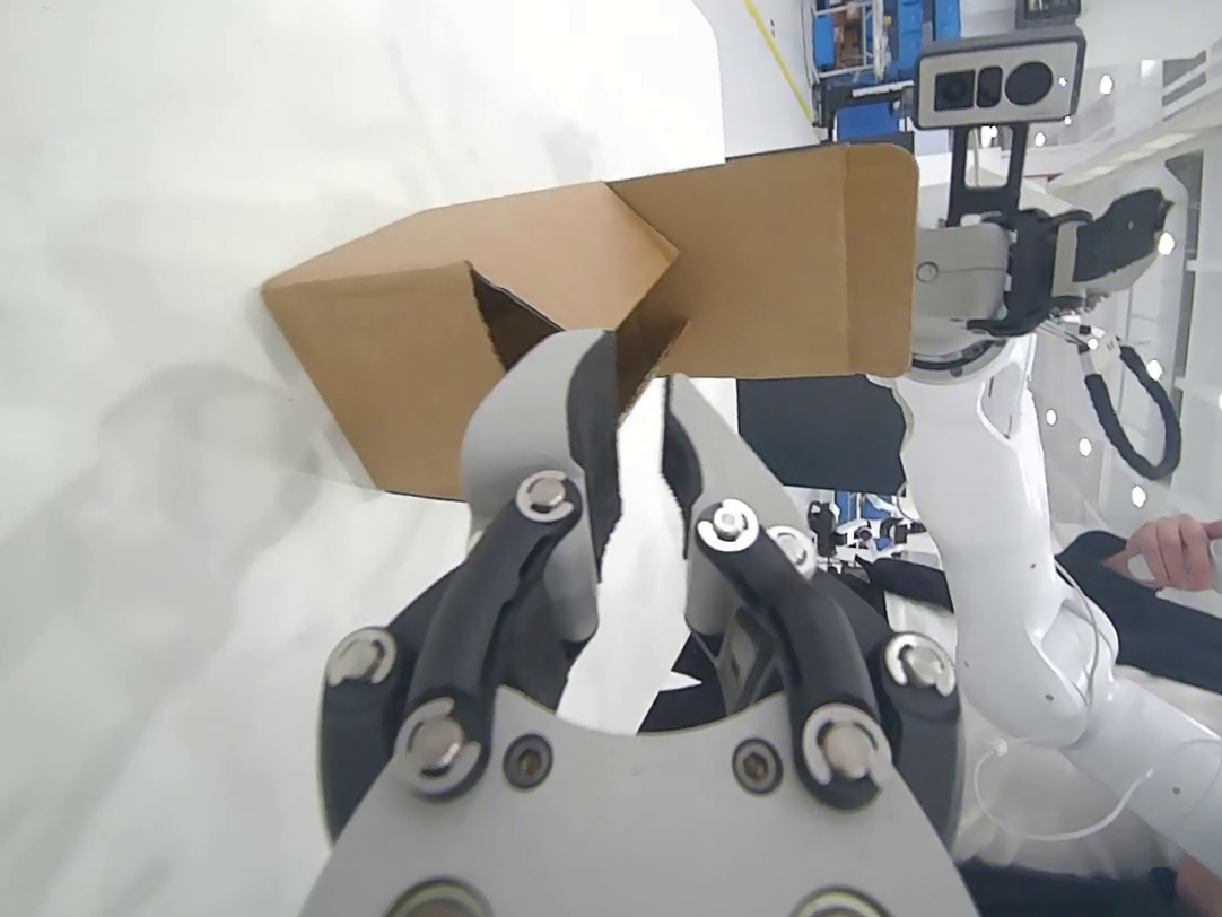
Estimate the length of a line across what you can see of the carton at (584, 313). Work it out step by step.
Real size ≈ 19.5 cm
Opposite edges: (315, 388), (913, 223)
Size in the image = √((913 − 315)² + (388 − 223)²) = 620 px
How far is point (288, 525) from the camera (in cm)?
17.0
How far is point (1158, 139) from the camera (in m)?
5.49
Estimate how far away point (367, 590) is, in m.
0.20
